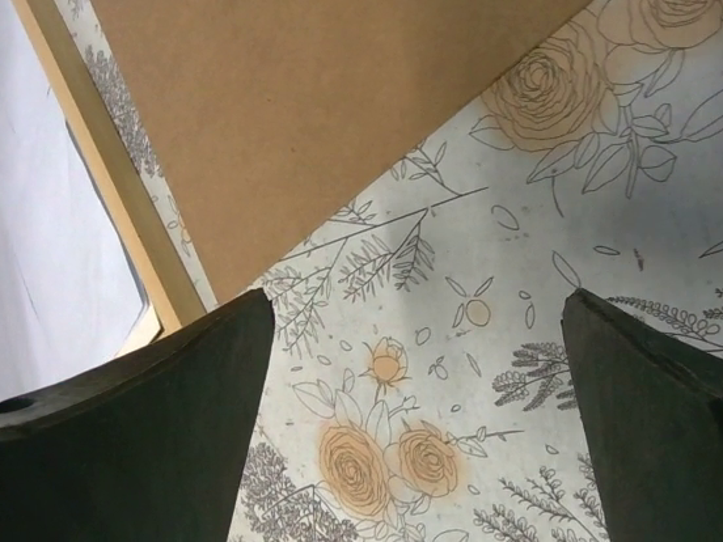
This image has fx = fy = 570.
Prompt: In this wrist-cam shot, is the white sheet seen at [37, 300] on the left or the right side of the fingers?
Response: Left, as far as I can tell.

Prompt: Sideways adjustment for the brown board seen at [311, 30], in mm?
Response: Maybe 40 mm left.

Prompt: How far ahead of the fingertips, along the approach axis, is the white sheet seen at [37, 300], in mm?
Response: That'd be 143 mm.

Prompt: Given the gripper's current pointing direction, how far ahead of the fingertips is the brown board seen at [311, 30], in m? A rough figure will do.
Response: I'd say 0.11 m.

